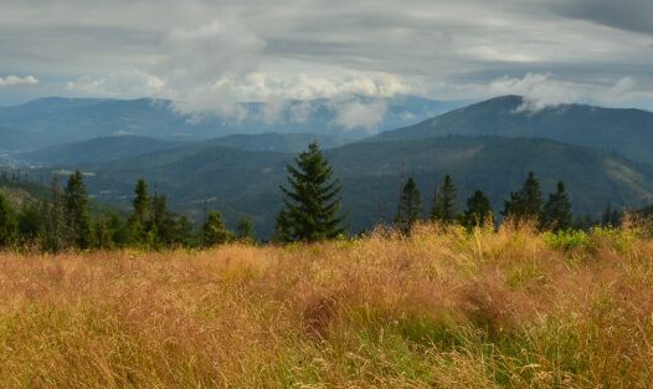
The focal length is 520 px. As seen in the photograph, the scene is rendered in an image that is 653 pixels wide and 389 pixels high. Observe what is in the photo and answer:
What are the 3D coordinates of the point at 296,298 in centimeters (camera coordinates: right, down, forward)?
(-35, 116, 572)

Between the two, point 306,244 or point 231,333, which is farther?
point 306,244

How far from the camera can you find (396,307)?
5222mm

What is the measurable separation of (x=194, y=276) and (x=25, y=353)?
3.49 meters

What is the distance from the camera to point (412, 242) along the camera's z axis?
9945mm

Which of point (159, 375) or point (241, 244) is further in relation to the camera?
point (241, 244)

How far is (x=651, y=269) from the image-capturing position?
21.6 ft

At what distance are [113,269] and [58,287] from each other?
6.38ft

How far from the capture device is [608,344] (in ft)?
12.6

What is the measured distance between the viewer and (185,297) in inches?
214

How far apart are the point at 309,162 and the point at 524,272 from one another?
1799 inches

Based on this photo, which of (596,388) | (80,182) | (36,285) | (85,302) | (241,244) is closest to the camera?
(596,388)

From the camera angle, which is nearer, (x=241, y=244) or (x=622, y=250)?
(x=622, y=250)

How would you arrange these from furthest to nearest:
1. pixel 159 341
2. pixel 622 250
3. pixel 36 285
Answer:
pixel 622 250, pixel 36 285, pixel 159 341

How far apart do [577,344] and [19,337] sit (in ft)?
15.1

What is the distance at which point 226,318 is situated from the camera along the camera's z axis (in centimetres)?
468

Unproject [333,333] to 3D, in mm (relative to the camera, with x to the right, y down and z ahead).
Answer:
(45, 1254, 4649)

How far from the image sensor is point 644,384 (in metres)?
3.37

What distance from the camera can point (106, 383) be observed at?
349 centimetres

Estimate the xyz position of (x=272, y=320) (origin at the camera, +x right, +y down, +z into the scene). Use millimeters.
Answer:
(-527, 1201, 4875)

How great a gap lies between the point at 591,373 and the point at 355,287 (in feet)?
8.26

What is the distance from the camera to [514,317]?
465 cm

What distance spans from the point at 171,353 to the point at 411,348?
2059 mm
